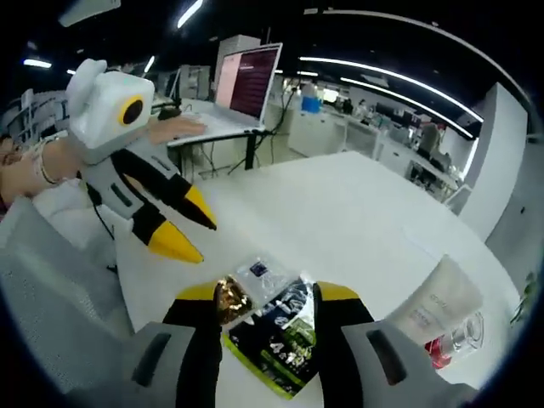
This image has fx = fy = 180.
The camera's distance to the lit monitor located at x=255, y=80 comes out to 41.7 cm.
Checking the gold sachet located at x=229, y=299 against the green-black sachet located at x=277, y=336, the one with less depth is the green-black sachet.
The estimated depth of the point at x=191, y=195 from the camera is 17.1 cm.
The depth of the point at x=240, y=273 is 25.5 cm.
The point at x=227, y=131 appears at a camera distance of 41.0 cm.
